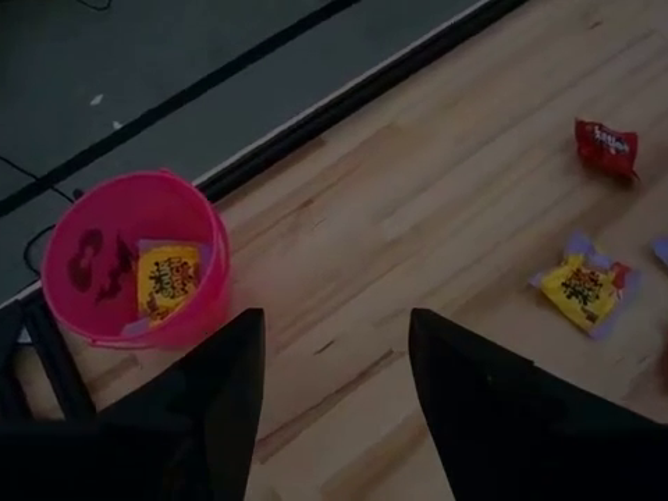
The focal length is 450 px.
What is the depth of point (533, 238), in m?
0.444
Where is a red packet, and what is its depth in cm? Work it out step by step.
Location: (607, 146)
Opposite edges: (576, 141), (635, 158)
Size in the image = sqrt((635 - 576)^2 + (158 - 141)^2) = 61 px
Actual size: about 6.1 cm
Depth = focal length * actual size / size in the image = 450 * 6.1 / 61 = 45.0 cm
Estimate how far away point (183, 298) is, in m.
0.417
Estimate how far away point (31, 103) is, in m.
1.778
